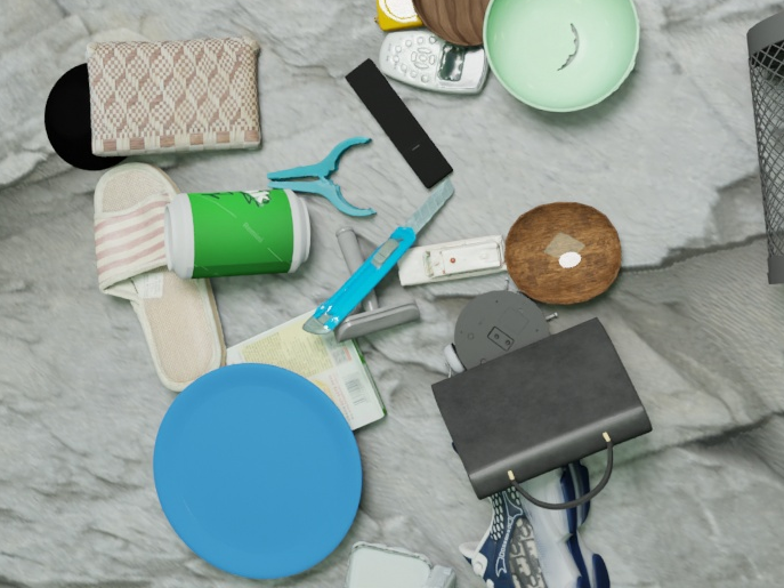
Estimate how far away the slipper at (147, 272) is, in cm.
112.9
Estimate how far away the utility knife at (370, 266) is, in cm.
106.4
